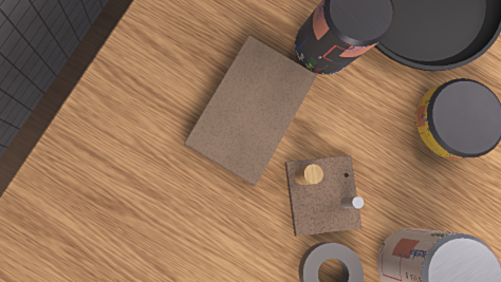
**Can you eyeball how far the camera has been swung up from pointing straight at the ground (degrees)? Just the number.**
11

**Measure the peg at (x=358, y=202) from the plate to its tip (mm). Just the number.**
37

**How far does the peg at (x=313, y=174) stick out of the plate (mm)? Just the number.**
42

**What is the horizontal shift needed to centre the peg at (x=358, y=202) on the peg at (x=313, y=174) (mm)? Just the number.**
53

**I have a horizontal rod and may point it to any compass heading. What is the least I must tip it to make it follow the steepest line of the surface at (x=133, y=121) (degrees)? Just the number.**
0

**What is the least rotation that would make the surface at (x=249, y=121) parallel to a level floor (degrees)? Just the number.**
0

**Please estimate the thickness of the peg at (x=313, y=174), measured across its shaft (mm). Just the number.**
19

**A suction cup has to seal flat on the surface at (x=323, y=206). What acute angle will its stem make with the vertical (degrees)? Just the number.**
0

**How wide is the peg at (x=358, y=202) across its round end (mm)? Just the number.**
11

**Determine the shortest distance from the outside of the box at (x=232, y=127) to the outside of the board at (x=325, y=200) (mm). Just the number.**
17

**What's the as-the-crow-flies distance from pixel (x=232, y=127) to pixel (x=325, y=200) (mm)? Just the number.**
124

